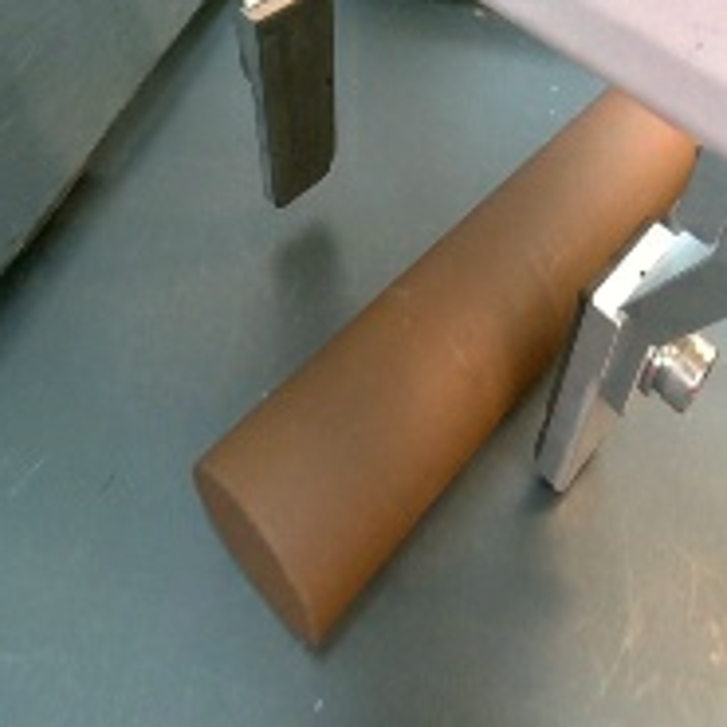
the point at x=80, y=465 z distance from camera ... 0.133 meters
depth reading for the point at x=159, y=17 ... 0.218 meters
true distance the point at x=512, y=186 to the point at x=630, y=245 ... 0.041 meters
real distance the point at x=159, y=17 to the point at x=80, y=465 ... 0.136 meters
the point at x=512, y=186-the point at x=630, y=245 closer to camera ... the point at x=630, y=245
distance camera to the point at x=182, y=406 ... 0.142 meters
